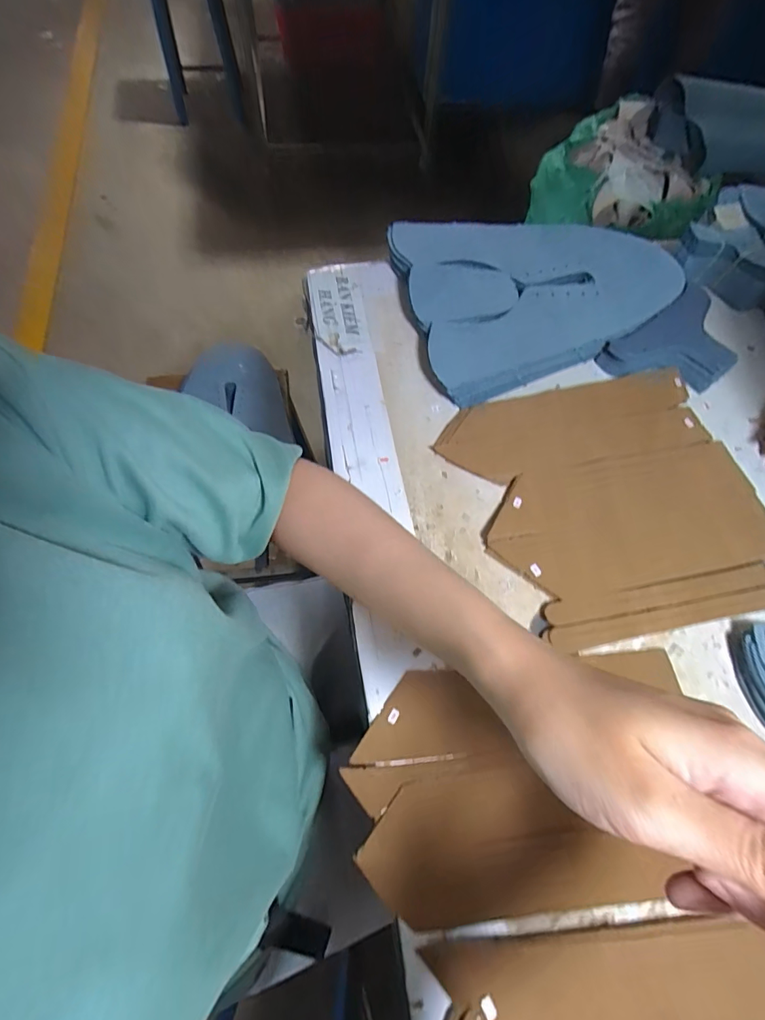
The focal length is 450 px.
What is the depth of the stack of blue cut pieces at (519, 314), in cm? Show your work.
Edges: (397, 273), (684, 273)
Actual size ≈ 30.0 cm
Apparent size = 684 - 397 = 287 px
Depth = focal length · actual size / apparent size = 450 · 30.0 / 287 = 47.0 cm
